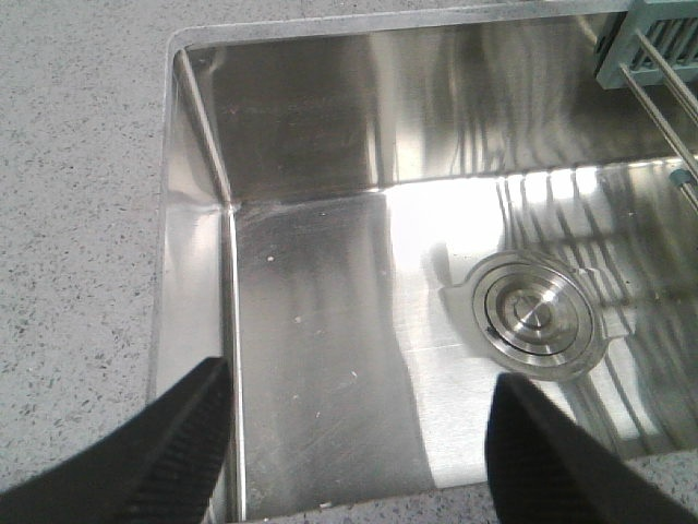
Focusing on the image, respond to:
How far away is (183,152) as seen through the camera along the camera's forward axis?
383 millimetres

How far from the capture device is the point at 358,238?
1.757 ft

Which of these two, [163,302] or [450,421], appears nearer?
[163,302]

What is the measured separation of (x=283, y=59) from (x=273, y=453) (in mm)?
312

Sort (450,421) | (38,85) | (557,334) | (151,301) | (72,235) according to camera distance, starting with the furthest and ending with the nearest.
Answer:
1. (557,334)
2. (450,421)
3. (38,85)
4. (72,235)
5. (151,301)

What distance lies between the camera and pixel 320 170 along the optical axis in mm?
535

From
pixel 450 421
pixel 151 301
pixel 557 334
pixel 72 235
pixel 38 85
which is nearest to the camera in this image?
pixel 151 301

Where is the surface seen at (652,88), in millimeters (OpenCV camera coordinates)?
(292, -135, 497)

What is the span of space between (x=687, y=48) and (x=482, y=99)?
0.189 m

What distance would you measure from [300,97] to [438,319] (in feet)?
0.772

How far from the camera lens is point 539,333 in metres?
0.493

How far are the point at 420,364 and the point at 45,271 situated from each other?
1.017ft

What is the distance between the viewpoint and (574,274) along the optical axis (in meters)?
0.529

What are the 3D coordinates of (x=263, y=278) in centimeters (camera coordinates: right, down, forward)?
(-6.9, 4.1, 50.3)

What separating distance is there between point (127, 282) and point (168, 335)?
0.114 ft

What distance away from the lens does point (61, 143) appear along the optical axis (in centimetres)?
32.8

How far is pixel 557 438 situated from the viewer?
8.5cm

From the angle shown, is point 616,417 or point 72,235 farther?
point 616,417

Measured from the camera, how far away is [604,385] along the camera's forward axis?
46.9 cm

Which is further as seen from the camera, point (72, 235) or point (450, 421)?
point (450, 421)

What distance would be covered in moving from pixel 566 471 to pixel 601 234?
53.6 cm

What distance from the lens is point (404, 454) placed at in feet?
1.401

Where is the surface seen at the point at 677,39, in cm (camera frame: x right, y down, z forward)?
(30.1, -17.2, 47.3)
